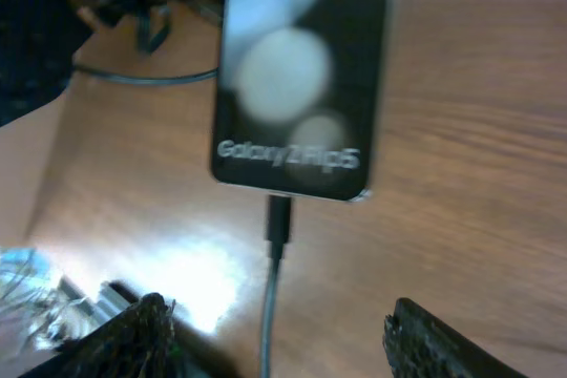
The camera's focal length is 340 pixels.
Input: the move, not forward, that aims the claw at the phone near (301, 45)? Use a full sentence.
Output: The end effector points straight at the phone near (301, 45) after shifting 0.7 cm to the right and 6.7 cm up.
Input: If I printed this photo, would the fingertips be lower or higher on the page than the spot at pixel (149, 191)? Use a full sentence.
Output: The fingertips are lower in the photo.
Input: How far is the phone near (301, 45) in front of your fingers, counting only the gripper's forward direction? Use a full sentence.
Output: The phone near (301, 45) lies ahead of the gripper tips, along the gripper axis, by 6.3 cm.
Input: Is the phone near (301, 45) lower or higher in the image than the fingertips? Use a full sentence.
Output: The phone near (301, 45) is higher in the image.
